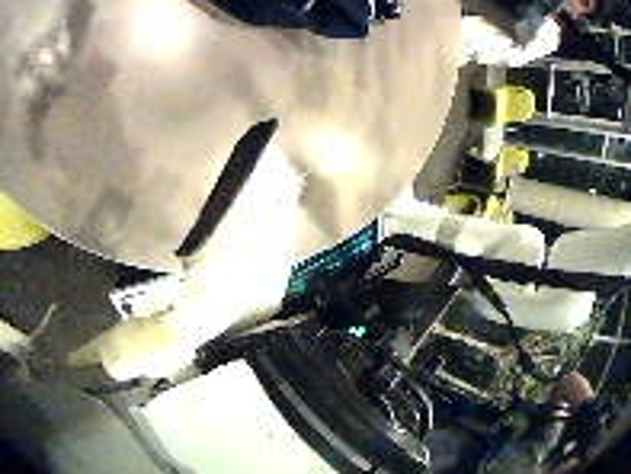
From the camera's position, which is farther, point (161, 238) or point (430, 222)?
point (430, 222)

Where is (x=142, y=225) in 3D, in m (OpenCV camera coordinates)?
(-0.140, 0.003, 0.180)

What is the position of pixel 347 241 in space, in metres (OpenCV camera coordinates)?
(0.061, 0.011, 0.484)

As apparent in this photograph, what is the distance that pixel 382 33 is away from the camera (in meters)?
0.24

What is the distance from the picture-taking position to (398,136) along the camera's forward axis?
13.76 inches

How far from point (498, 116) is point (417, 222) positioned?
2.81 meters

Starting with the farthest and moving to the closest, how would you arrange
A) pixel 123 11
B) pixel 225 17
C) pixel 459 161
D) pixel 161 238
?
pixel 459 161 → pixel 161 238 → pixel 225 17 → pixel 123 11

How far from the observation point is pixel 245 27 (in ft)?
0.47

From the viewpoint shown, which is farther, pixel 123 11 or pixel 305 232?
pixel 305 232

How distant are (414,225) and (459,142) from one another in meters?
2.74

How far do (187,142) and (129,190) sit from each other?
0.199 ft

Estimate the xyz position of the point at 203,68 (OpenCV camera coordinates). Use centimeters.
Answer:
(-9.0, -12.1, 14.4)

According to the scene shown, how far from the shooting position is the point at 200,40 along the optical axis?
0.13 m

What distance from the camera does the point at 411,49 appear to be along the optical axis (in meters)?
0.29

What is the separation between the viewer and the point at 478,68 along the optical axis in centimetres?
232.2

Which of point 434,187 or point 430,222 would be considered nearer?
point 430,222

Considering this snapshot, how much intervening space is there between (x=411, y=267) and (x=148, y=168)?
9.715 feet

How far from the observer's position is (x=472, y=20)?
0.49 m

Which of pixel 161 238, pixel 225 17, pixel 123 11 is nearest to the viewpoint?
pixel 123 11

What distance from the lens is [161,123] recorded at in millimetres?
149

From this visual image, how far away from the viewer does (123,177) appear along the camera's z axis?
15.2 cm

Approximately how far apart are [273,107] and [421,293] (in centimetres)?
46.1

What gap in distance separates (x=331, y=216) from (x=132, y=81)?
26.3cm
